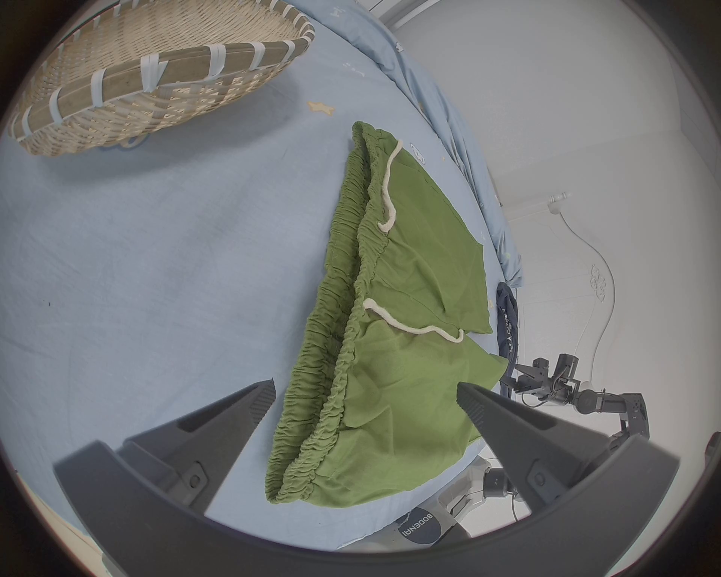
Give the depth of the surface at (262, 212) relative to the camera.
12.9 cm
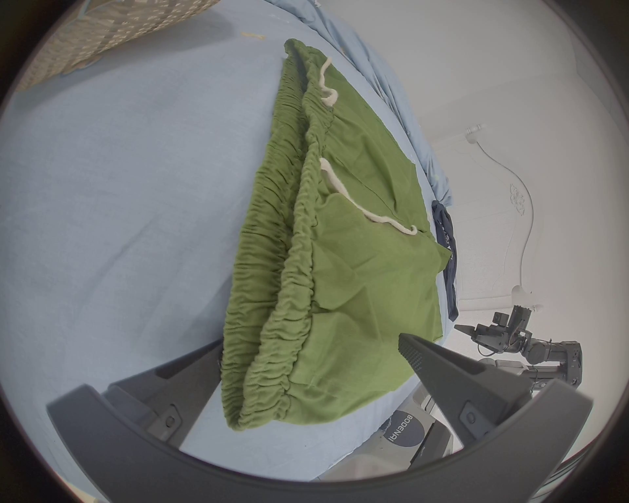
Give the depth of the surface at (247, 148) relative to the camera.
10.1 cm
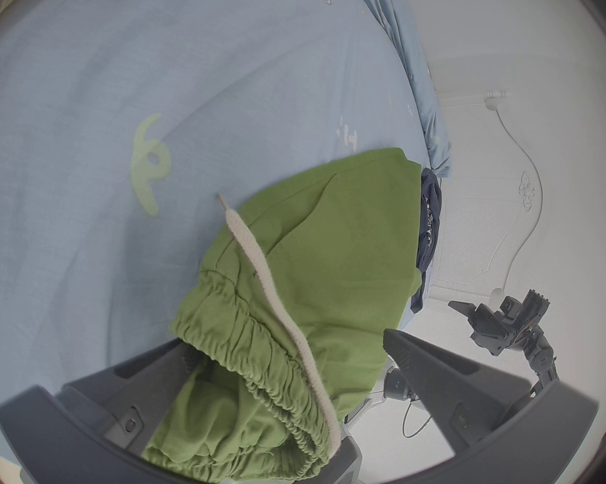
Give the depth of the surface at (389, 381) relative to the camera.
38.6 cm
